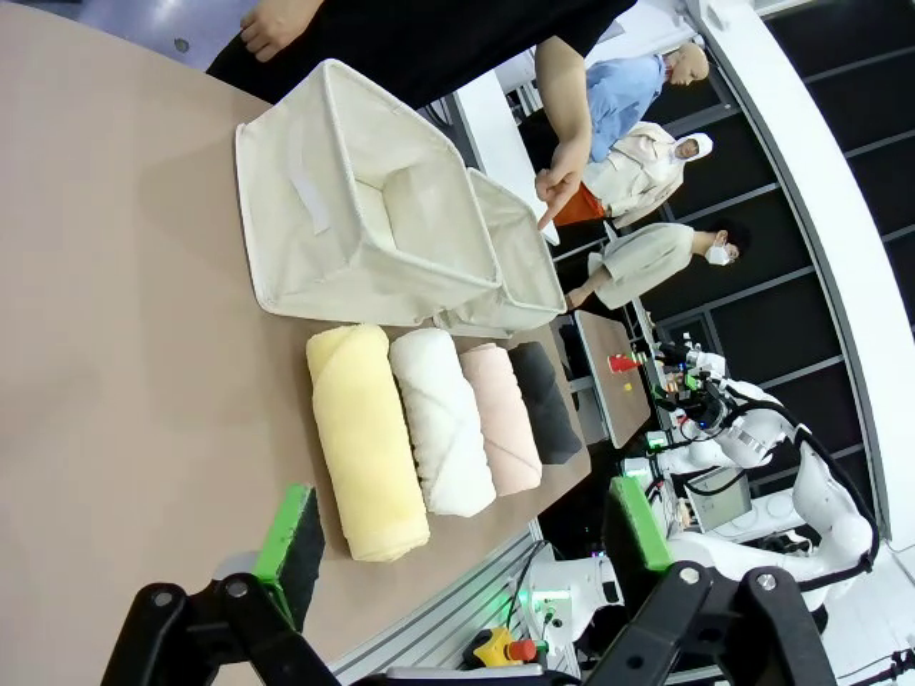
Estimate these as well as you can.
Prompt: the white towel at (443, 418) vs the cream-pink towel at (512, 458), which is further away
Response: The cream-pink towel.

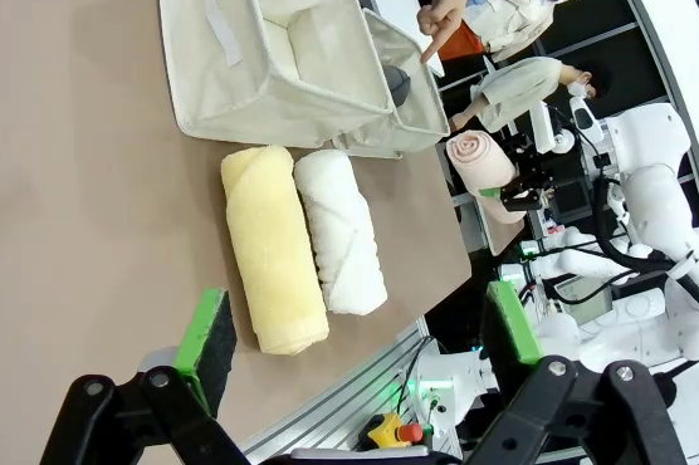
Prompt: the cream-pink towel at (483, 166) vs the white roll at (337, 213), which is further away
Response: The cream-pink towel.

